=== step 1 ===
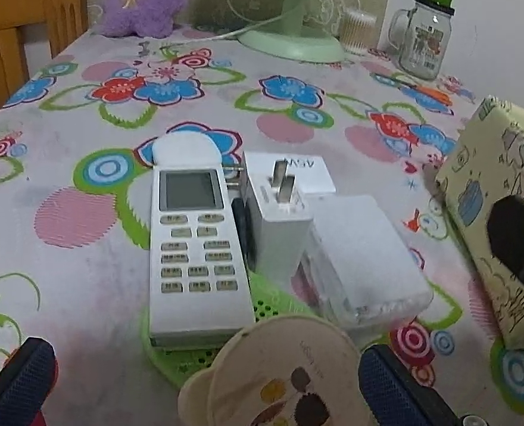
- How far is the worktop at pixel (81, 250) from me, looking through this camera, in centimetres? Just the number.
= 19.1
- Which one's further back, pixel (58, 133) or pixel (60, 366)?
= pixel (58, 133)
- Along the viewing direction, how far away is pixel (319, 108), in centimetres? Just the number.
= 37.6
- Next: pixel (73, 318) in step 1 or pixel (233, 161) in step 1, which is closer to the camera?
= pixel (73, 318) in step 1
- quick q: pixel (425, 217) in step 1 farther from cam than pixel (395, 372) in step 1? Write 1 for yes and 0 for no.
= 1
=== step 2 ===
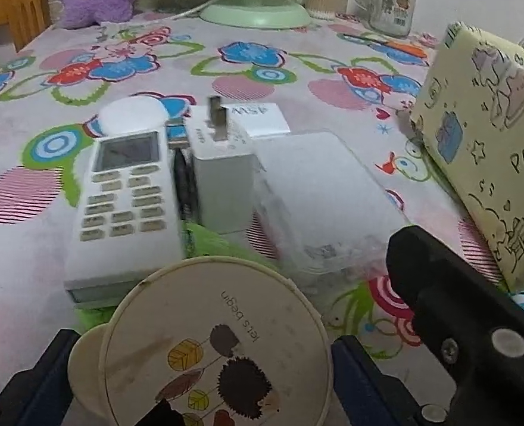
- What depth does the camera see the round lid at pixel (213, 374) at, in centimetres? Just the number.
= 9.5
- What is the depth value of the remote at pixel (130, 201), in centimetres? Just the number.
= 14.5
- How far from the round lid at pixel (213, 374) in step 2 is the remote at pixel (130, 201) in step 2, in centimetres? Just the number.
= 8.2
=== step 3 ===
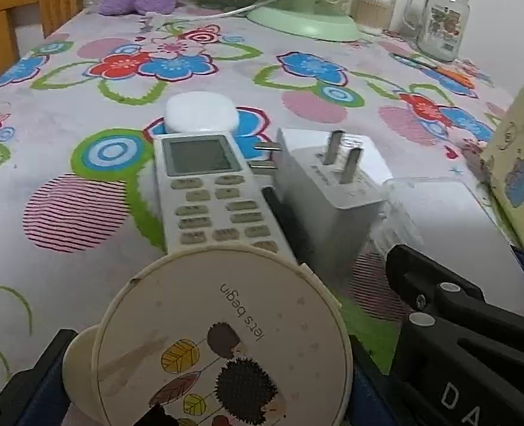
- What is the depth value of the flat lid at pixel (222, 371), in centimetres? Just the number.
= 9.0
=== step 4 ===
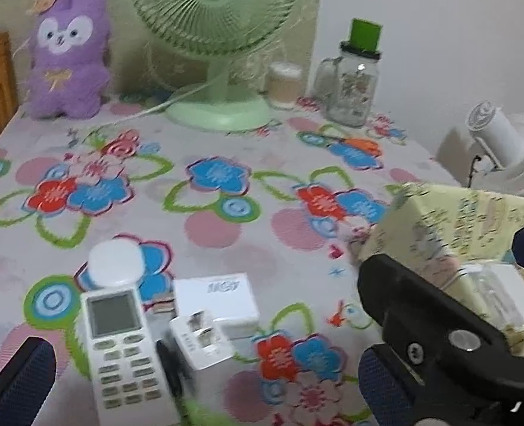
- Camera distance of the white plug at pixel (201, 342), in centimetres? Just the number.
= 19.9
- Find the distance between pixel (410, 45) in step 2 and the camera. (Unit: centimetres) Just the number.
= 50.5
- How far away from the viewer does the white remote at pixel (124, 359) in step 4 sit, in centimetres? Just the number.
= 19.7
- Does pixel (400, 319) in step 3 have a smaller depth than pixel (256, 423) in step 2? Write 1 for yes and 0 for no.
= 0
